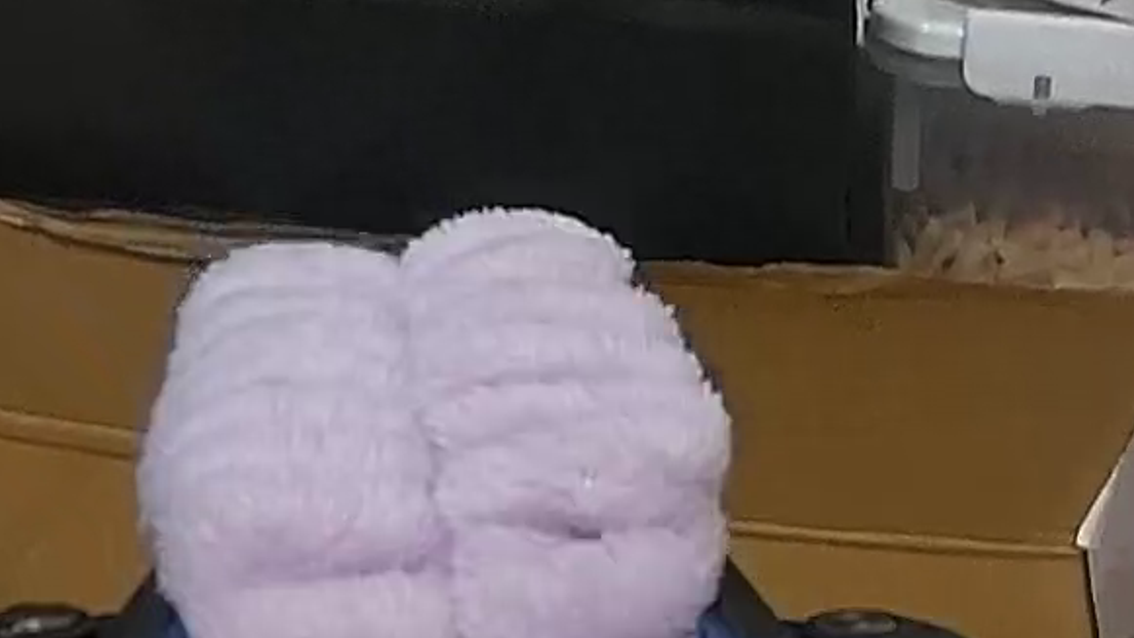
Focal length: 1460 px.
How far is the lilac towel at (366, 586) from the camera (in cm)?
11.7
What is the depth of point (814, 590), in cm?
30.8
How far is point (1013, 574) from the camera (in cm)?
30.5
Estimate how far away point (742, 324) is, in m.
0.309
